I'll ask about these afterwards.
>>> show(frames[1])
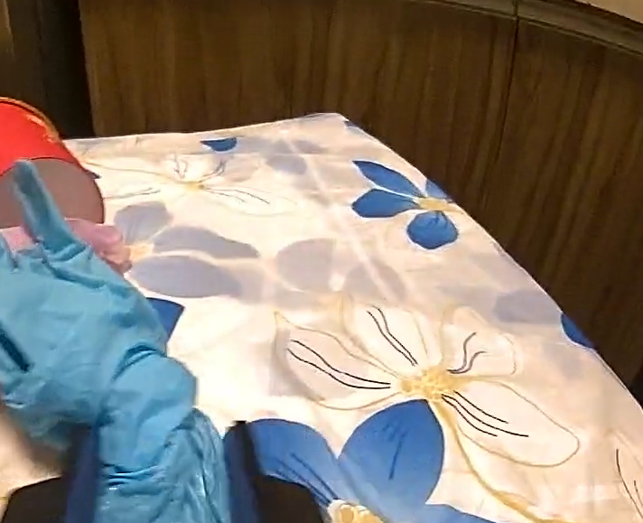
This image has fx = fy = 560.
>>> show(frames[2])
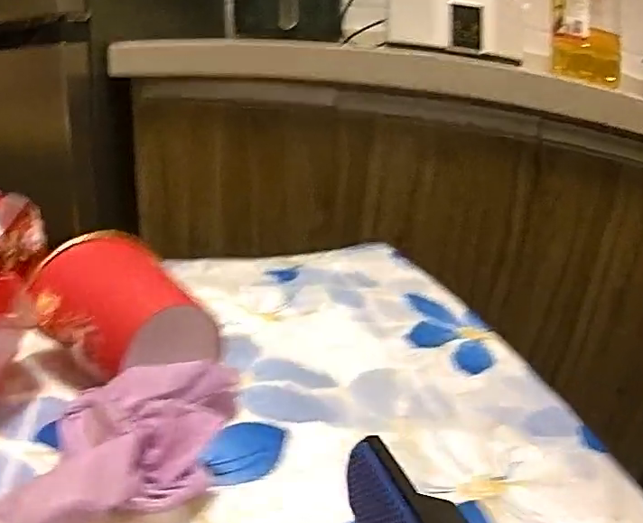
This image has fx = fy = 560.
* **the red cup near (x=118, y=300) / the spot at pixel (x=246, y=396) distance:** 8 cm
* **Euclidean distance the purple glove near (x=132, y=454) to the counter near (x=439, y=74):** 67 cm
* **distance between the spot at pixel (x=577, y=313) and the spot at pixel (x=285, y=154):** 51 cm
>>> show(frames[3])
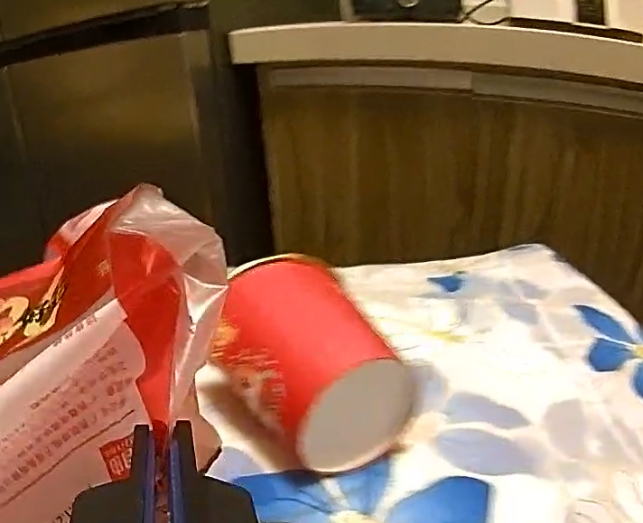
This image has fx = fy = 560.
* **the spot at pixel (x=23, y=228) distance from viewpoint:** 91 cm
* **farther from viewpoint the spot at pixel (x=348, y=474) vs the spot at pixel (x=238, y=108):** The spot at pixel (x=238, y=108)
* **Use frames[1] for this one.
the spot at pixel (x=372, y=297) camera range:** 22 cm
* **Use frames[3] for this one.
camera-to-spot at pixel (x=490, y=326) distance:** 34 cm
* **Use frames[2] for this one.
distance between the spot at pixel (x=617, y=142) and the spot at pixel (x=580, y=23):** 38 cm
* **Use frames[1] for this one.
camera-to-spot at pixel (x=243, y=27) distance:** 70 cm
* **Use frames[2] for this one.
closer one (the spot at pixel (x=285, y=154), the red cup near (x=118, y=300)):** The red cup near (x=118, y=300)
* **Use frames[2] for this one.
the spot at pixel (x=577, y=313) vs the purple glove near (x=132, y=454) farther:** The spot at pixel (x=577, y=313)
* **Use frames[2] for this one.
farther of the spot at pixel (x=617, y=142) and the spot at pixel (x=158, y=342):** The spot at pixel (x=617, y=142)
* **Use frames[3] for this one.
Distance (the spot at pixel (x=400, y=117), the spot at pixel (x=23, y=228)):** 69 cm
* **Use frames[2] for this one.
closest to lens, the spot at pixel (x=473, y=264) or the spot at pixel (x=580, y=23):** The spot at pixel (x=473, y=264)
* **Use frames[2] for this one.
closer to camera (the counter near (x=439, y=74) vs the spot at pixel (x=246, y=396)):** The spot at pixel (x=246, y=396)
